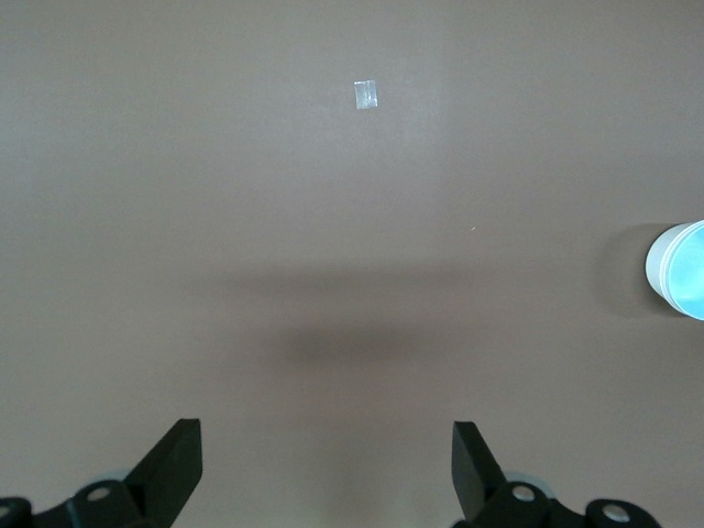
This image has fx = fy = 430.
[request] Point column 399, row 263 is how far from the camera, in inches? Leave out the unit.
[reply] 21
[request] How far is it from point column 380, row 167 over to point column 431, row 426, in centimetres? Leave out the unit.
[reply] 35
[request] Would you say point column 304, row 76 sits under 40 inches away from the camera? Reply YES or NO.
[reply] YES
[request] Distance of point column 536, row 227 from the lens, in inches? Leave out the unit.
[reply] 21
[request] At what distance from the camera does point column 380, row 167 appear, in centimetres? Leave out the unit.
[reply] 51
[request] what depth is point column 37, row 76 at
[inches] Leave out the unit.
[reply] 19
